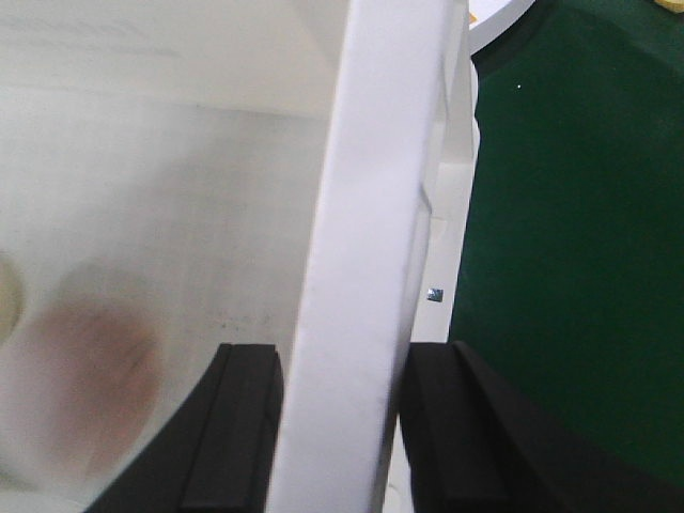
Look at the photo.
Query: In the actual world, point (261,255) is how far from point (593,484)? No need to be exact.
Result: 0.28 m.
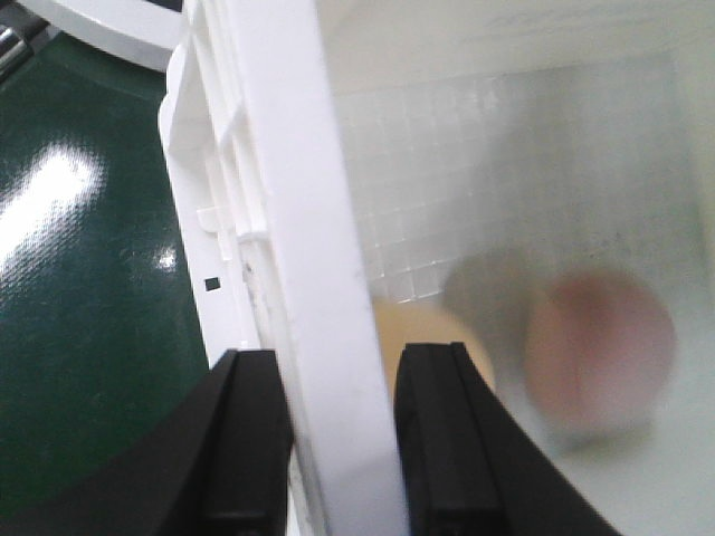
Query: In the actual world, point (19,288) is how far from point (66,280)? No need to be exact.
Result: 0.03 m.
